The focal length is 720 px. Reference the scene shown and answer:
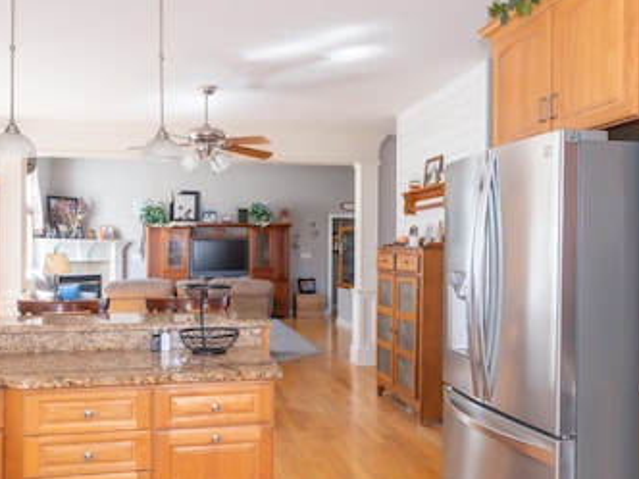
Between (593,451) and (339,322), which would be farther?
(339,322)

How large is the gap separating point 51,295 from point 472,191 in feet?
28.4

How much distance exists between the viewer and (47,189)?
1341 centimetres

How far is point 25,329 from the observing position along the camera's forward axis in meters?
3.16

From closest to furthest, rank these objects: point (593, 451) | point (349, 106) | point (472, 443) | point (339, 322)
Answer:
point (593, 451), point (472, 443), point (349, 106), point (339, 322)

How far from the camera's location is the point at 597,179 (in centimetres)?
241

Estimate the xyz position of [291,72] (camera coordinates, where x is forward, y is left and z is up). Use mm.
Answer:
(5693, 205, 1280)

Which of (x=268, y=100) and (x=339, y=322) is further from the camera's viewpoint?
(x=339, y=322)

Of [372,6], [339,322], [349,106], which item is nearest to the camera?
[372,6]

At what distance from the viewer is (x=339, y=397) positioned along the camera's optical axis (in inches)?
250

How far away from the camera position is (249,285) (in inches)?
444

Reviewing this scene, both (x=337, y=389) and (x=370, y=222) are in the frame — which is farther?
(x=370, y=222)

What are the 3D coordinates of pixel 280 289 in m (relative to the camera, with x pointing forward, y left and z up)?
(14.23, 0.76, -1.01)

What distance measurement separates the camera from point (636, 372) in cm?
240

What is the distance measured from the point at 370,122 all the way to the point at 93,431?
563cm

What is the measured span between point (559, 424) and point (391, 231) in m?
5.82

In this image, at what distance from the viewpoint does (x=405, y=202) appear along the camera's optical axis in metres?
6.79

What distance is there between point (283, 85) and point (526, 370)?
412 centimetres

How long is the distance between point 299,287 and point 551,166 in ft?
40.0

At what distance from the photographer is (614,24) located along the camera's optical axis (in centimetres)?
253

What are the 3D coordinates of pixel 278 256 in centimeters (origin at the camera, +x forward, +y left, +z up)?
(1424, 80, -36)

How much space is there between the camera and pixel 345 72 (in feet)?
18.5

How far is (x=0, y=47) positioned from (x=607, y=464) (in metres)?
4.78
